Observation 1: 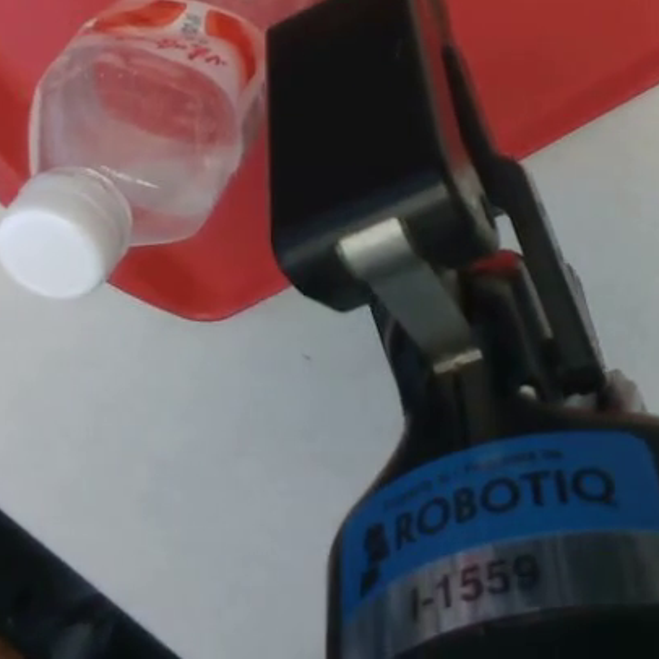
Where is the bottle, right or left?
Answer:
Left.
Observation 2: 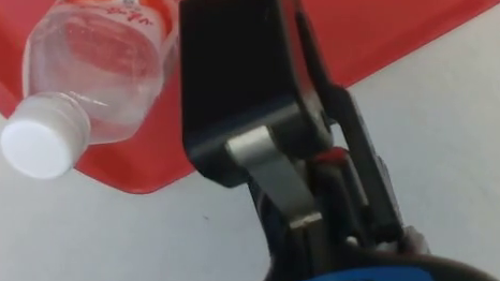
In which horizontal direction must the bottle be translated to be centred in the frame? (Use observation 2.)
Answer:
Right.
